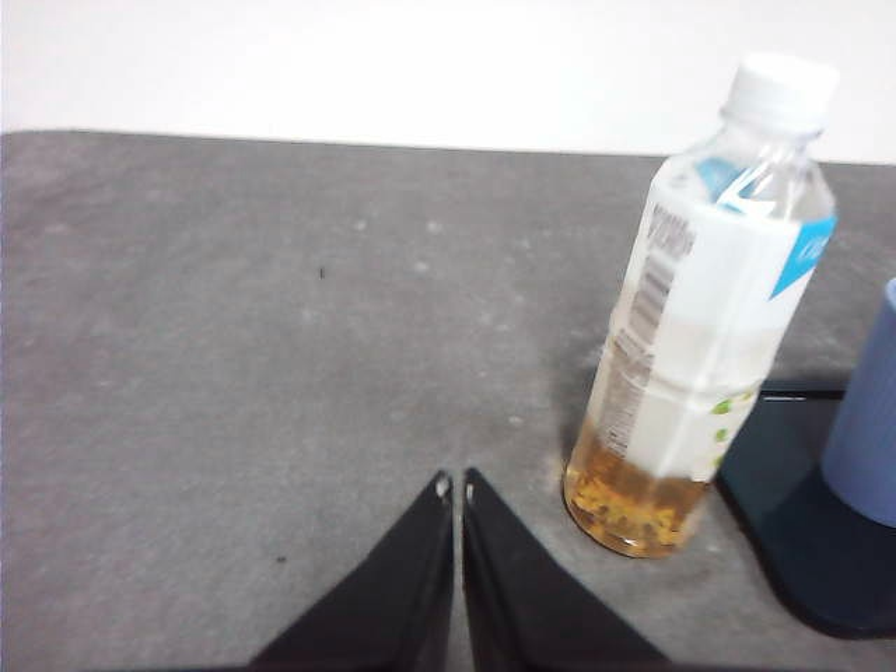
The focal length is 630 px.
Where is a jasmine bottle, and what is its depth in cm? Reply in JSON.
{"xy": [693, 322], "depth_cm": 22.1}
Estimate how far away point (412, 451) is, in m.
0.34
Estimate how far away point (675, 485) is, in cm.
26.8
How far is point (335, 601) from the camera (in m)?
0.08
